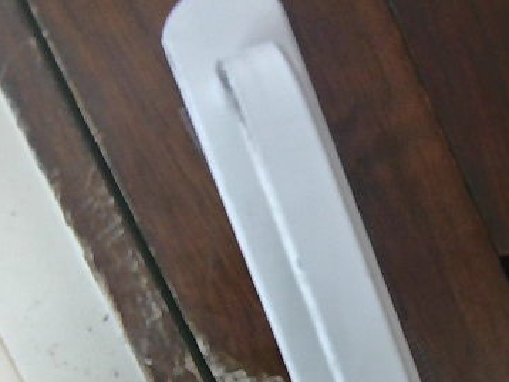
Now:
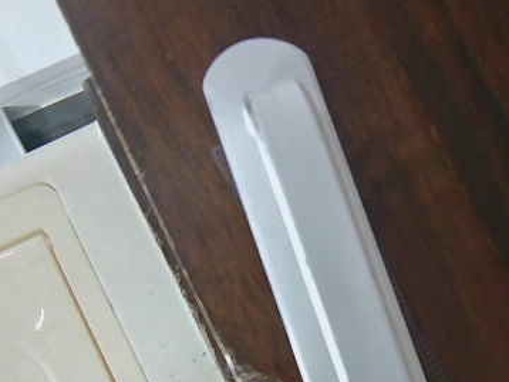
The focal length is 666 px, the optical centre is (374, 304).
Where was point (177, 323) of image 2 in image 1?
[59, 267]
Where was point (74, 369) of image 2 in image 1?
out of view
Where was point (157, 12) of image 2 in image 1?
out of view
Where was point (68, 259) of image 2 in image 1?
out of view
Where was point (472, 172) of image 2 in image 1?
out of view
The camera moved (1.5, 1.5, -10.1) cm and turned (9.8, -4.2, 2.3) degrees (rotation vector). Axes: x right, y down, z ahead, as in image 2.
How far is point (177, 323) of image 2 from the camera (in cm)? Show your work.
In image 1: (59, 267)
Lens distortion: small
With the camera's turn undone = (59, 267) rotated by (-9.8, 4.2, -2.3) degrees = (116, 392)
Parallax in y = 392 − 323 = 69 px
Pixels from centre = 392 − 304 = 88 px
Depth = (focal length × move down − pixels from centre × move ahead) / parallax = (666 × 1.5 − 88 × (-10.1)) / 69 = (999 − (-888.8)) / 69 = 1887.8 / 69 = 27.4 cm
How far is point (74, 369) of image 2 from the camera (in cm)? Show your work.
In image 1: out of view, so can't triangulate
Estimated depth ≈ 26.5 cm
